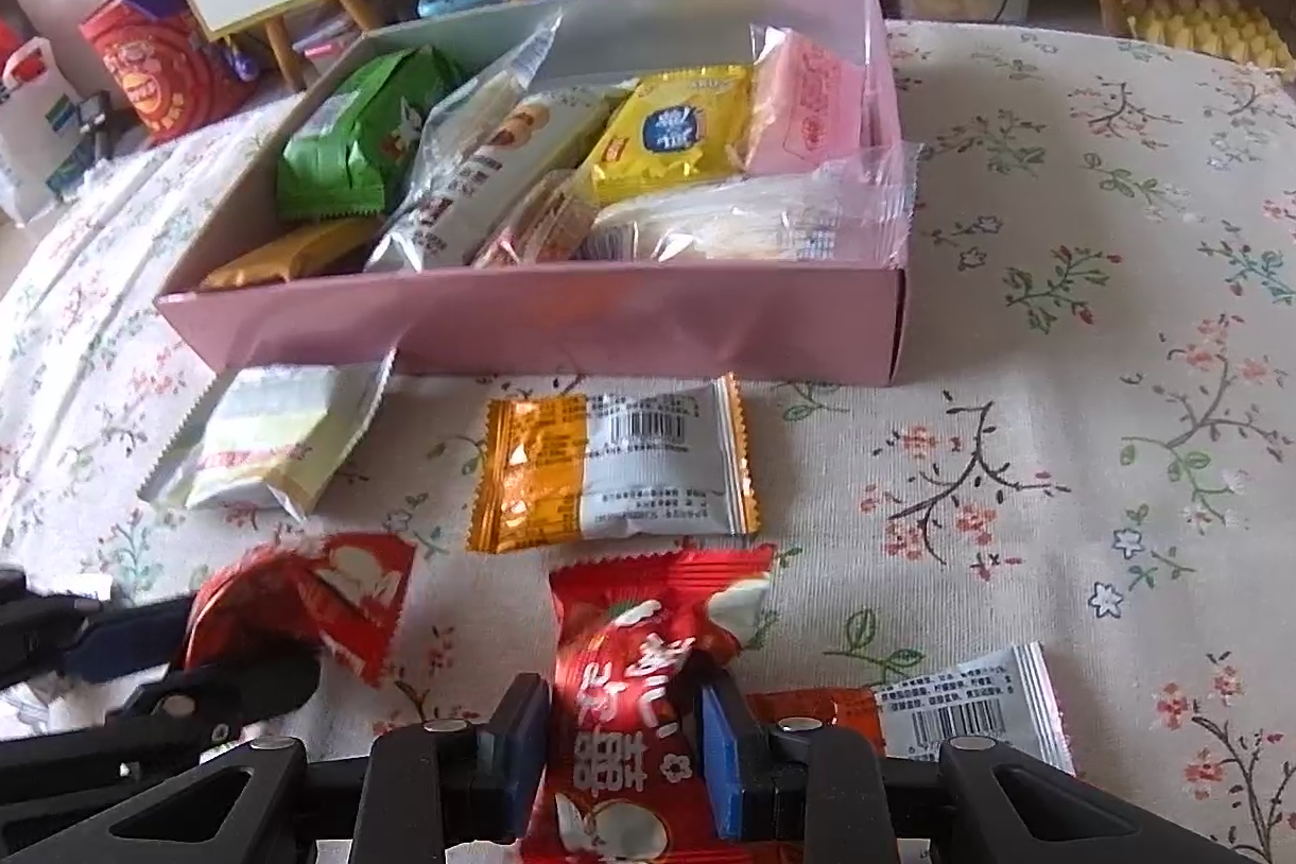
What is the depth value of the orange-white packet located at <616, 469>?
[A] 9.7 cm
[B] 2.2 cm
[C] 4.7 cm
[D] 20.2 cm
D
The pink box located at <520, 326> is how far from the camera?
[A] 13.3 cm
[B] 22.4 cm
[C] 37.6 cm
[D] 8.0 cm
B
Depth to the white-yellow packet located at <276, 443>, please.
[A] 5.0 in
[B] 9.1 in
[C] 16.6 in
B
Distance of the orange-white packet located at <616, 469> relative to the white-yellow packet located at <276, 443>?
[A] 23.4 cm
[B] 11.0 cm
B
